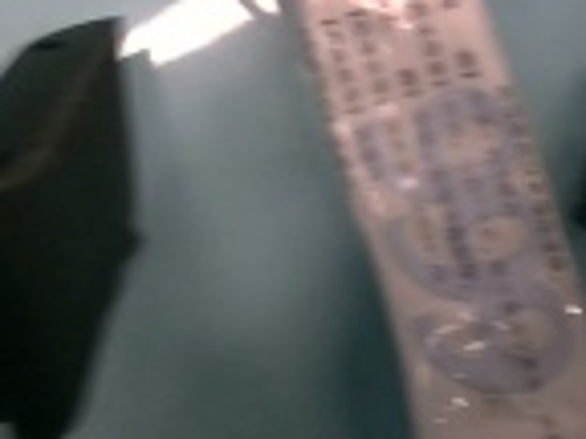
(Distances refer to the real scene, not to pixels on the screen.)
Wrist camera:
Euclidean distance the point at 388,14 to the point at 87,412 ... 6.0 cm
estimated depth of the point at 307,18 ... 9.1 cm
real distance the point at 115,91 to the point at 59,10 ... 2.1 cm
